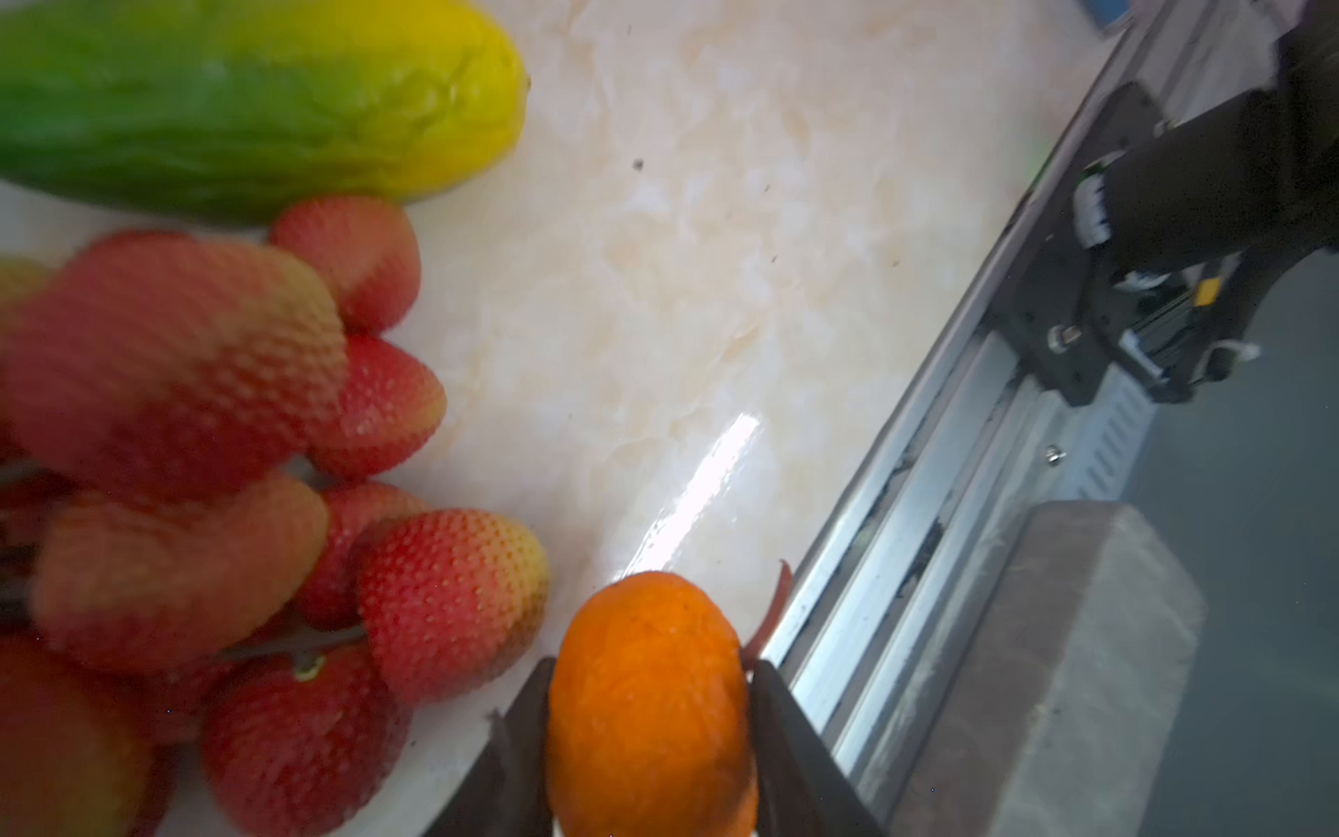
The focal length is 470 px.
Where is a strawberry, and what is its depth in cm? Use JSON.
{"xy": [453, 579], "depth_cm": 10.1}
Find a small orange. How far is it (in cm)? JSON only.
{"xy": [648, 754], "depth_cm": 7.4}
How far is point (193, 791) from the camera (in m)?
0.122
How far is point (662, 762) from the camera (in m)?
0.073
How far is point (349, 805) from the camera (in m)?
0.102
